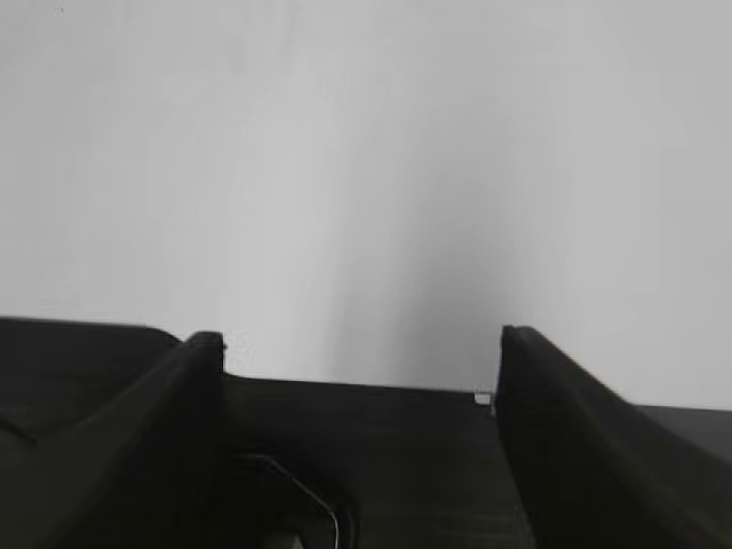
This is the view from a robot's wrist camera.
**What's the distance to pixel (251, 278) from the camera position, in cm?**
The camera is 31.7 cm from pixel (251, 278).

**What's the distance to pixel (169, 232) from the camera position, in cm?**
It's about 32.4 cm away.

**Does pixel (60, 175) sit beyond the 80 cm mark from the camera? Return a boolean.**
False

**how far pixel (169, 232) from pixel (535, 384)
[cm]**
Estimated: 27.0 cm.

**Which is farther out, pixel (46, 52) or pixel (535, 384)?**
Probably pixel (46, 52).

